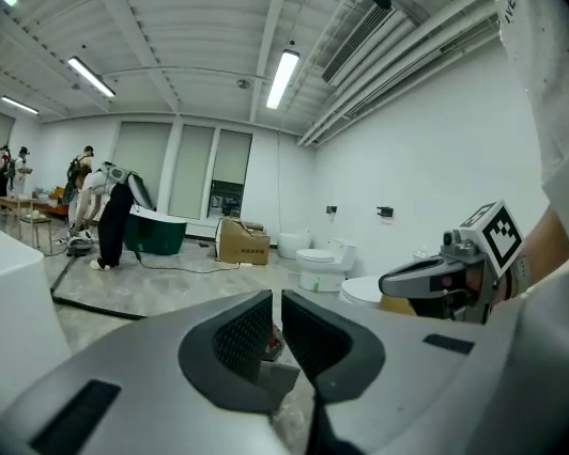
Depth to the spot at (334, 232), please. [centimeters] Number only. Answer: 264
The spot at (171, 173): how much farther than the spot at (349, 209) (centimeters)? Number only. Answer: 59
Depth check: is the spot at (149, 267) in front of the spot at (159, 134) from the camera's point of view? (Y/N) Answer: Y
